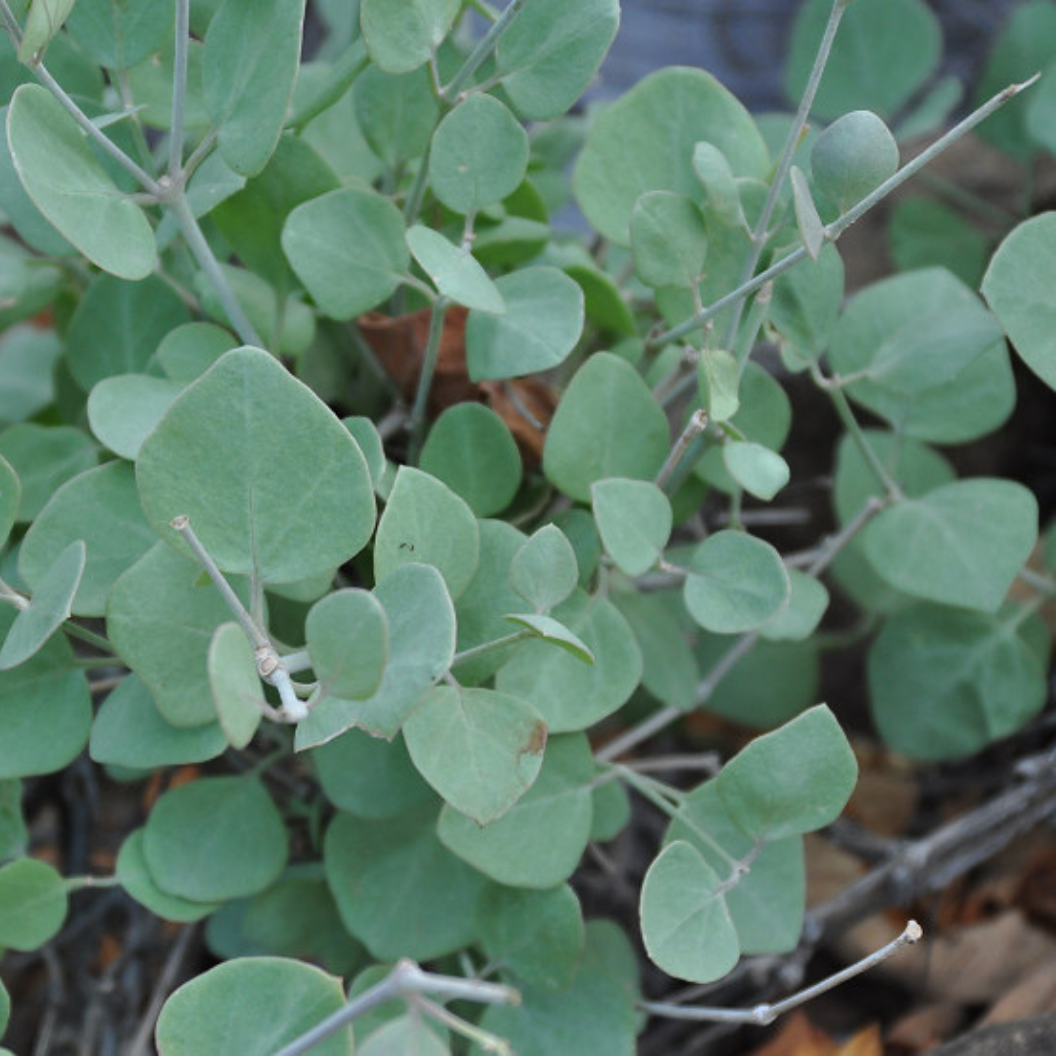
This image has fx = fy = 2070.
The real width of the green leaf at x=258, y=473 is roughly four centimetres.
